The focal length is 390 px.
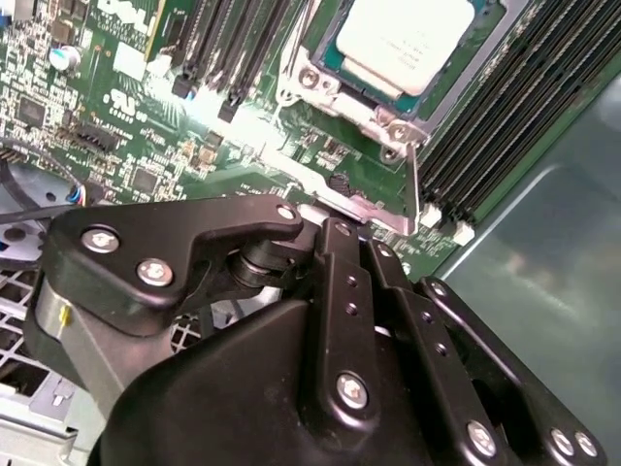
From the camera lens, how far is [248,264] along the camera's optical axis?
0.357 ft

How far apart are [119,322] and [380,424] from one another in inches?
1.95

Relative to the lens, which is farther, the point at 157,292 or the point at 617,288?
the point at 617,288

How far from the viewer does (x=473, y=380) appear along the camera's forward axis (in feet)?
0.335

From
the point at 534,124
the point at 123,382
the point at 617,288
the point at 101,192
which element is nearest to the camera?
the point at 123,382

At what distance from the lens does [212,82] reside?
6.24 inches

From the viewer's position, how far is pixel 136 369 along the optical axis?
65 mm

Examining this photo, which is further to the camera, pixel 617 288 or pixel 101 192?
pixel 101 192

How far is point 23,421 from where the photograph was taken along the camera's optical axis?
17.5cm

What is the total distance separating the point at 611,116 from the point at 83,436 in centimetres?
27.3

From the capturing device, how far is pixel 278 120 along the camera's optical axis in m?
0.178

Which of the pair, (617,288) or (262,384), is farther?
(617,288)

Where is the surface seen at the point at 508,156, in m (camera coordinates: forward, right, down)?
(0.179, 0.094, -0.035)

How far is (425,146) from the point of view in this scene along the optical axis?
0.588 ft

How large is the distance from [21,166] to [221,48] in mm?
137

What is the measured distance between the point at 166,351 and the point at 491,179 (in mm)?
169

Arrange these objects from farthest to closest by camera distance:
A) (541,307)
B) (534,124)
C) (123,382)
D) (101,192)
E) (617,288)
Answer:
(101,192) → (534,124) → (541,307) → (617,288) → (123,382)

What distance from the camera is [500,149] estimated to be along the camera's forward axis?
0.178 m

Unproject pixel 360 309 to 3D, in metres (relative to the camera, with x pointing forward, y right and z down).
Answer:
(0.084, 0.011, 0.017)

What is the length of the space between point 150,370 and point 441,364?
0.055 metres

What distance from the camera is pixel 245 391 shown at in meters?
0.061

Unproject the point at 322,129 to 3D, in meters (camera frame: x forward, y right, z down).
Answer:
(0.180, 0.006, -0.047)

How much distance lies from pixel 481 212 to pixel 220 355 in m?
0.169
